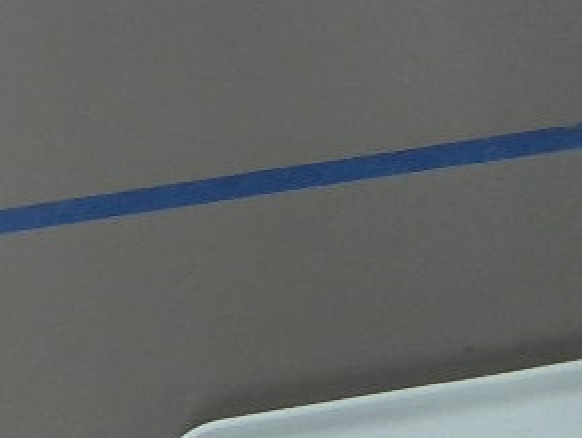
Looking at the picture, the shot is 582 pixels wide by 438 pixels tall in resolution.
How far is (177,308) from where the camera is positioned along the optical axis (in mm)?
373

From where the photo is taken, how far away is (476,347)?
380mm

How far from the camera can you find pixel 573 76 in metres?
0.395

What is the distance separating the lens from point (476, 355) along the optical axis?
0.380 meters

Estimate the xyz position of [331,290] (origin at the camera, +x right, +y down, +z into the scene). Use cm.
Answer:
(1.6, 2.8, 37.9)

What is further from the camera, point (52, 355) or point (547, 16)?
point (547, 16)

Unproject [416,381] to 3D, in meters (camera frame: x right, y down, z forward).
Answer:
(0.048, 0.063, 0.377)

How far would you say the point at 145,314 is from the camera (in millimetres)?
372

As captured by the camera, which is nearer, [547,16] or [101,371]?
[101,371]

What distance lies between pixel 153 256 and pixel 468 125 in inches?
5.49

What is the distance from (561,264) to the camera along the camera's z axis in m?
0.386

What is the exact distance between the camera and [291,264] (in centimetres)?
37.8

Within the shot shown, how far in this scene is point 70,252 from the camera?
37.2 cm

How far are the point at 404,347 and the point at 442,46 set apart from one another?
124 mm

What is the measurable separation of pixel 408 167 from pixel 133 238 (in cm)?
11.6

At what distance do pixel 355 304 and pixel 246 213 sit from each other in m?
0.056

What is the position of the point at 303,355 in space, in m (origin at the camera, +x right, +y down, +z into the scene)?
(0.004, 0.054, 0.375)

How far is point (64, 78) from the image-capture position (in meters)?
0.380

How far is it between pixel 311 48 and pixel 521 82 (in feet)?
0.283

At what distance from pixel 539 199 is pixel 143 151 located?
161mm
